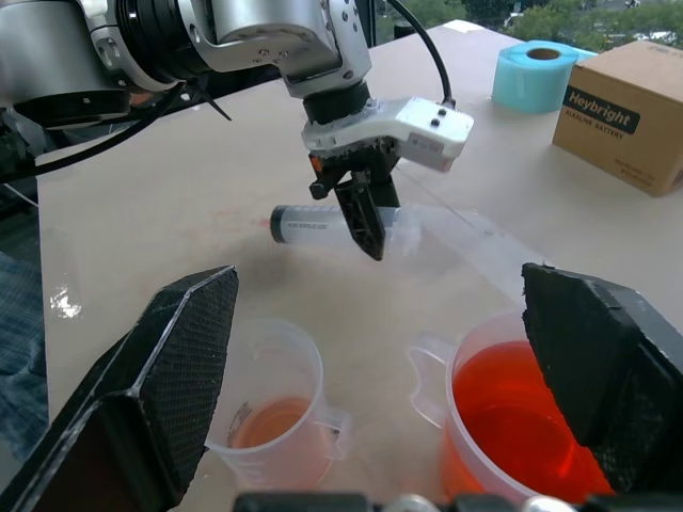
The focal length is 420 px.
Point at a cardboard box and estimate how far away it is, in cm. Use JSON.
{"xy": [620, 122], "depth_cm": 38.5}
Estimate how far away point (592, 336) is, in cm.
7.4
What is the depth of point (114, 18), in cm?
22.8
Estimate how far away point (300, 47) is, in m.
0.24
